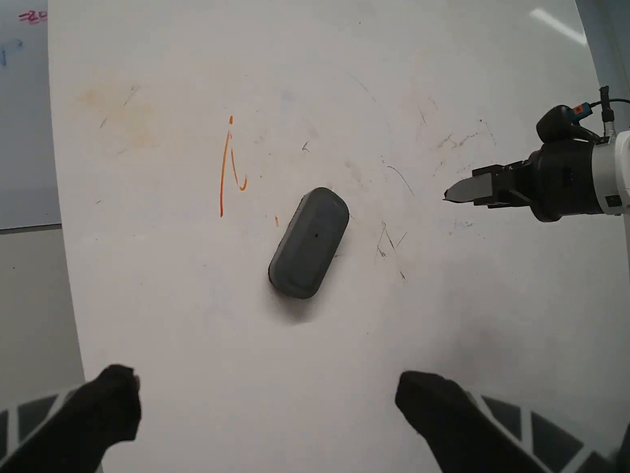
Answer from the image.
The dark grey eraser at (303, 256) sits 42 cm from the camera.
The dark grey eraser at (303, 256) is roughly 6 cm across.
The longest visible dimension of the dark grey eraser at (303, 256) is 13 cm.
